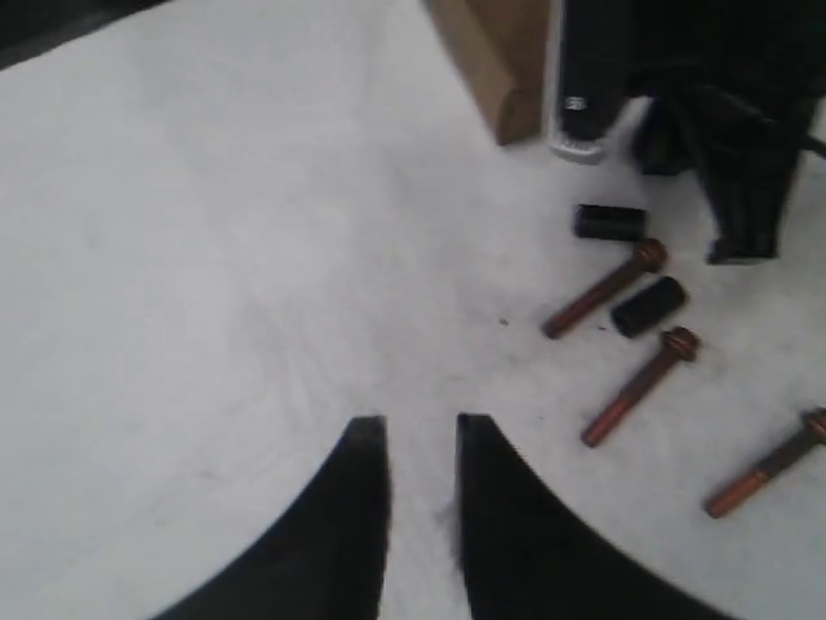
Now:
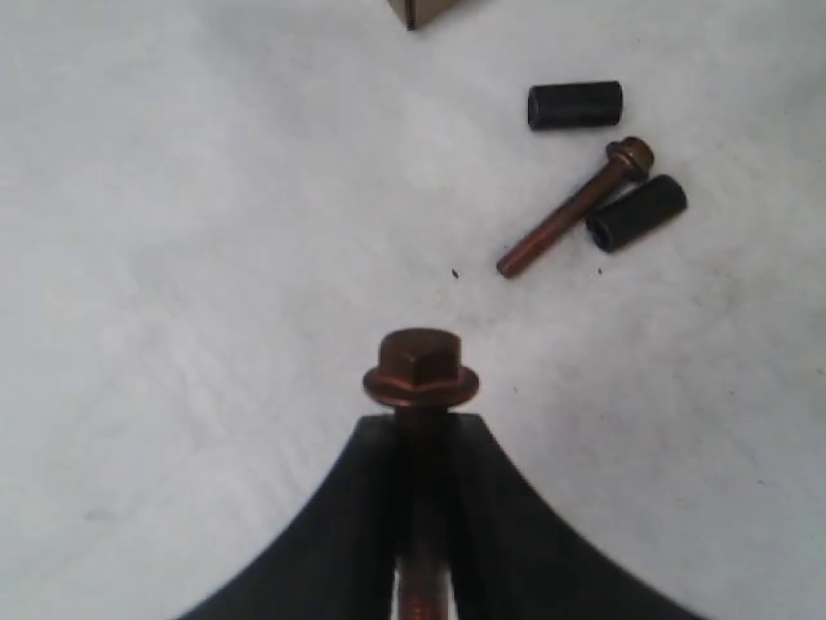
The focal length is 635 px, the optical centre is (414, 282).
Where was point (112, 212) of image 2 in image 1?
[245, 265]
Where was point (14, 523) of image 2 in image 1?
[139, 504]
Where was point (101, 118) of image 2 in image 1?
[246, 192]
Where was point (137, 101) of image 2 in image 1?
[274, 181]
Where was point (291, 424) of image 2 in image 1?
hidden
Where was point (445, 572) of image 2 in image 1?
moved
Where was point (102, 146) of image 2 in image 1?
[244, 214]
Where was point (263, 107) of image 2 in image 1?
[371, 193]
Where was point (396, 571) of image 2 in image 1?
moved
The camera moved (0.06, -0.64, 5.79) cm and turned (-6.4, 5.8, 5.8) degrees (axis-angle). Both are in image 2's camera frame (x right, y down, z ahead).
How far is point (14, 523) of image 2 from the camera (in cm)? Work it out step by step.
In image 1: (139, 504)
Lens distortion: small
Corrected for the turn = (139, 504) rotated by (6.4, -5.8, -5.8) degrees = (92, 466)
Parallax in x = 92 - 14 = 78 px
Pixels from centre = 92 - 414 = -322 px
Depth = (focal length × move right - pixels from centre × move ahead) / parallax = (635 × 0.06 - (-322) × 5.79) / 78 = (38.1 - (-1864.38)) / 78 = 1902.48 / 78 = 24.4 cm
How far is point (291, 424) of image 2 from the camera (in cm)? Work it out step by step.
In image 1: hidden, so can't triangulate
Depth ≈ 25.8 cm
